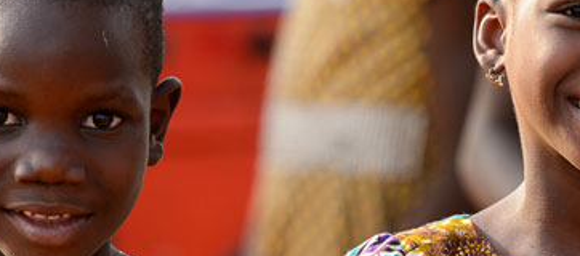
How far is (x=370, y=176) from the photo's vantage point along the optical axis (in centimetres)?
350

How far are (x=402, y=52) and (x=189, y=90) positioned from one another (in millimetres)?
2091

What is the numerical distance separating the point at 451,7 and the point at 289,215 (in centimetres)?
62

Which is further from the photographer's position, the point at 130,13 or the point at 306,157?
the point at 306,157

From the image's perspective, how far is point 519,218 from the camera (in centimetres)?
204

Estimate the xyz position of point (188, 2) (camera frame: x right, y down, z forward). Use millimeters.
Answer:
(-354, -438, 5525)

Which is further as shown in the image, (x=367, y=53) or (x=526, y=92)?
(x=367, y=53)

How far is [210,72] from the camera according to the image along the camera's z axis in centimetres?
546

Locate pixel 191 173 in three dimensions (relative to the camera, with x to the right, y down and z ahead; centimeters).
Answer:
(-34, 16, 549)

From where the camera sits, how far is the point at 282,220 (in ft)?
11.9

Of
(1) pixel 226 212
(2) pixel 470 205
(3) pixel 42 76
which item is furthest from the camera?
(1) pixel 226 212

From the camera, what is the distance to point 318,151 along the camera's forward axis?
355cm

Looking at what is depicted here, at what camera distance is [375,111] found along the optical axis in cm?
347

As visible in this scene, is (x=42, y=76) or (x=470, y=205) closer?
(x=42, y=76)

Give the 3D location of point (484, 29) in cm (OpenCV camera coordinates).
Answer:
(26, -13, 212)

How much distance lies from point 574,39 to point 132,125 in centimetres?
55

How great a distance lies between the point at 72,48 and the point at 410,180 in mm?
1708

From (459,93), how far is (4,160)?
1622 millimetres

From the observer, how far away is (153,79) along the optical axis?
2.01 metres

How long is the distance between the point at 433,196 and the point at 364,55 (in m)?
0.37

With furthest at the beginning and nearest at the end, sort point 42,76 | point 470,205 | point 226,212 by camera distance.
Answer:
point 226,212, point 470,205, point 42,76

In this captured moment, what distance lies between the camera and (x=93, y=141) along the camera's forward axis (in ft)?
6.22

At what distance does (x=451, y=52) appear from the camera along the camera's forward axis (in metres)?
3.38
